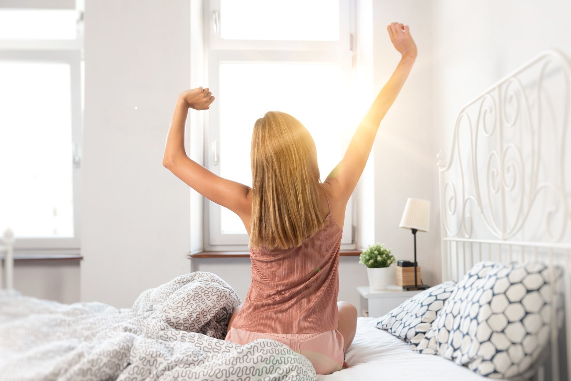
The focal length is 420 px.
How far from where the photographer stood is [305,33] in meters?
2.66

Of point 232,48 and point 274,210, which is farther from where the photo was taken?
point 232,48

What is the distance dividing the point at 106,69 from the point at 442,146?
1734 millimetres

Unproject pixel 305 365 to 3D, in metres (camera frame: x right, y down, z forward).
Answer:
(0.04, 0.36, 0.87)

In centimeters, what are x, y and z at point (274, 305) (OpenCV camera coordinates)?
(-3, 30, 110)

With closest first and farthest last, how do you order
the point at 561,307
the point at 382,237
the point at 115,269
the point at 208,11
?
the point at 561,307
the point at 115,269
the point at 382,237
the point at 208,11

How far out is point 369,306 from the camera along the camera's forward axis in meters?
1.95

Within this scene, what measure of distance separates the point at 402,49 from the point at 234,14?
1660 millimetres

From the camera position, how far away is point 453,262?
177cm

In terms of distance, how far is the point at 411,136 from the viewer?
228 cm

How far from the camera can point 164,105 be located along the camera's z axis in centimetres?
225

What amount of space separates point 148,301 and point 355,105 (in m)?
1.77

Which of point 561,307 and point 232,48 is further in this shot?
point 232,48

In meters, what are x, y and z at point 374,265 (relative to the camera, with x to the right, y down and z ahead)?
(0.43, 0.36, 2.00)

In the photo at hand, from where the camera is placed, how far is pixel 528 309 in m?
0.92

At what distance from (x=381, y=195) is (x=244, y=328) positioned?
1.35m

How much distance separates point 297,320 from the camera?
3.52 ft

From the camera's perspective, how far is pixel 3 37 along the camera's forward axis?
0.51m

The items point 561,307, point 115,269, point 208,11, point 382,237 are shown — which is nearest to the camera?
point 561,307

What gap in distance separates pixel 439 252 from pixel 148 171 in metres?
1.58

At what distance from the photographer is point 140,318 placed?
1012 mm

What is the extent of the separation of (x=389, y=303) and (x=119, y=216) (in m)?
1.31
